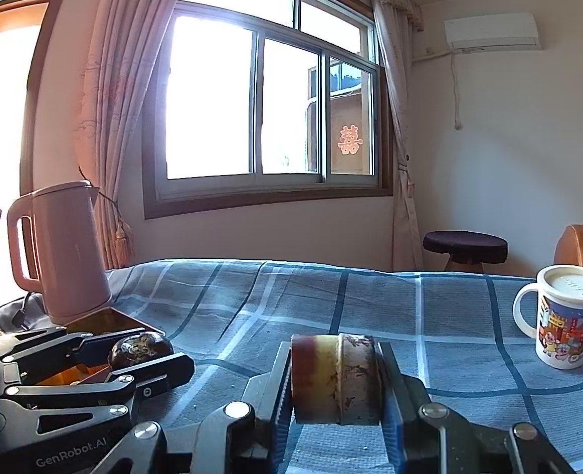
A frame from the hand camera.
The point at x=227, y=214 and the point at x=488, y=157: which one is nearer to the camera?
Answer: the point at x=227, y=214
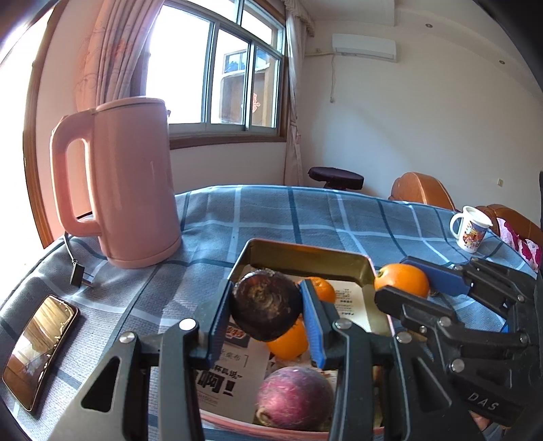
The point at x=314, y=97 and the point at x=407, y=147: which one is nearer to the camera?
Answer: the point at x=407, y=147
